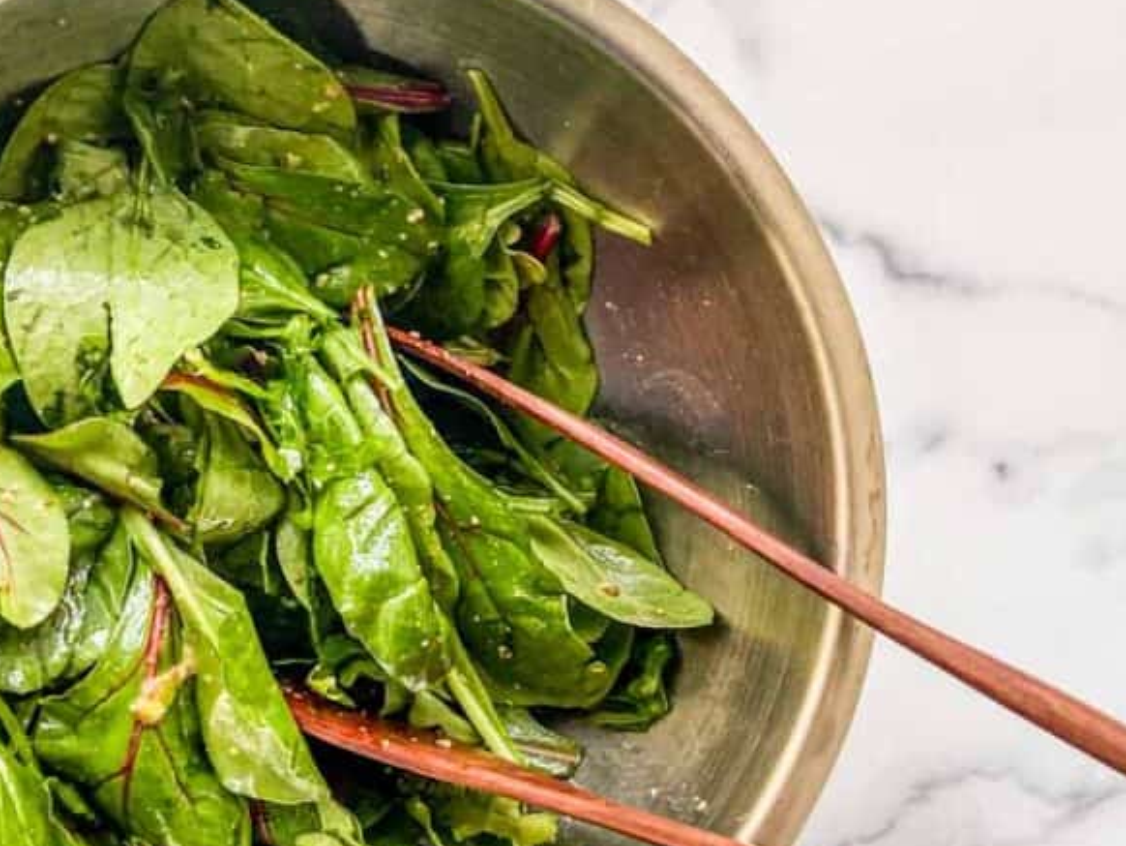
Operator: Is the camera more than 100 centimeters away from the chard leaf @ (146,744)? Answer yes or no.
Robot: no
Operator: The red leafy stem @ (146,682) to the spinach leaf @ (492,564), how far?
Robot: Close to 8.1 centimeters.
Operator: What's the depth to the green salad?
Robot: Approximately 61.4 centimeters.
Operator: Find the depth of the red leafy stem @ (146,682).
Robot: I'd say 61.3 centimeters.
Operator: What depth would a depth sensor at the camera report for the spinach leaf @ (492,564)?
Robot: Around 61.8 centimeters.
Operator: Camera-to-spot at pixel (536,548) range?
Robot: It's 62.5 centimeters away.
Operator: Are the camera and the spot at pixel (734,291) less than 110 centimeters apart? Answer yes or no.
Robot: yes
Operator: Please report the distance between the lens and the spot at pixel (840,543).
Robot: 59.6 centimeters, roughly.
